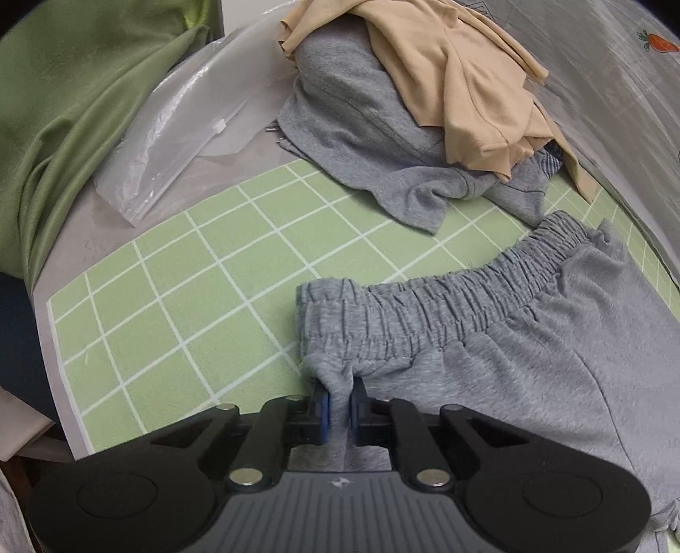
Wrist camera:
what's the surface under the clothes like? it's a green surface with a grid of white lines on it.
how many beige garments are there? there's one beige garment.
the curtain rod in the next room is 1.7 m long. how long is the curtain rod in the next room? the curtain rod in the next room is 1.7 m long.
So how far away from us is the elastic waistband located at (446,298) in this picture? approx. 18.6 centimeters
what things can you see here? grey and beige clothes, clear plastic bag, green cloth, grid-patterned surface, black gripper
